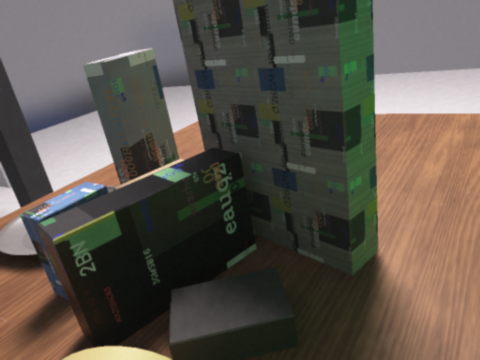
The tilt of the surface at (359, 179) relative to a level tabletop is 90 deg.
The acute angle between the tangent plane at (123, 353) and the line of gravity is 75 deg.
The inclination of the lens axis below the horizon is 23 deg.
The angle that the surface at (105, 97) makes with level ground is 90 deg.
